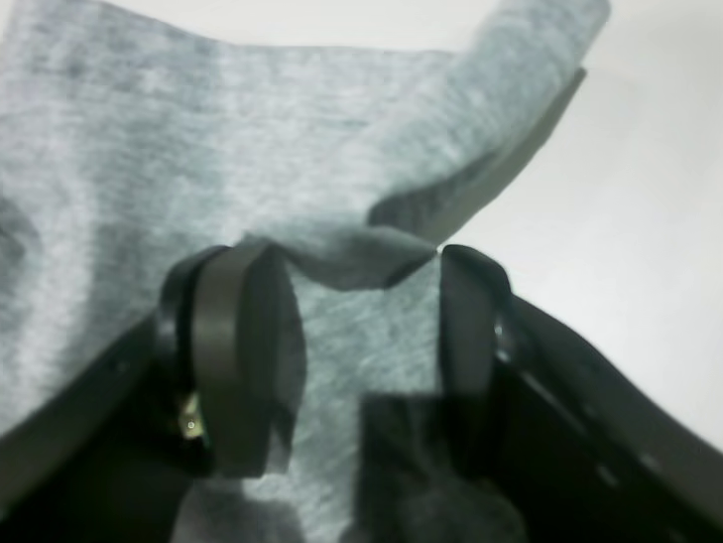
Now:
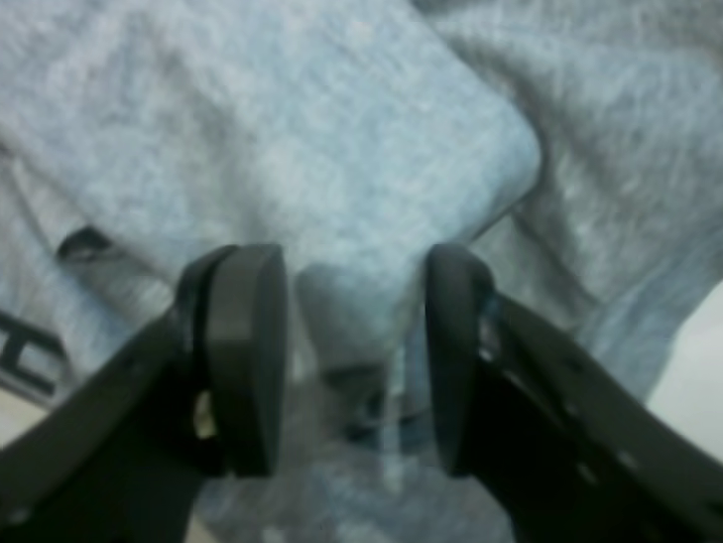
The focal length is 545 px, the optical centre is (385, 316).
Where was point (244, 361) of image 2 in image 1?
on the gripper
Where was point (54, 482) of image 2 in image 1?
on the gripper
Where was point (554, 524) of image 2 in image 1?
on the gripper
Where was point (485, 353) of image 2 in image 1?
on the gripper
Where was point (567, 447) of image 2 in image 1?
on the gripper
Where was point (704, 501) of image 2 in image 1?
on the gripper
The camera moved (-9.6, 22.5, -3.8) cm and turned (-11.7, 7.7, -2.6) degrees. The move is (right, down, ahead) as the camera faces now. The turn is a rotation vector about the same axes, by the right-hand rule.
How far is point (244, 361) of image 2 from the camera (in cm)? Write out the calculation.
In image 1: it moves with the camera, so can't triangulate
Estimated depth ≈ 8.2 cm
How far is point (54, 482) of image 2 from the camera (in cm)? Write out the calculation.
In image 1: it moves with the camera, so can't triangulate
Estimated depth ≈ 5.7 cm
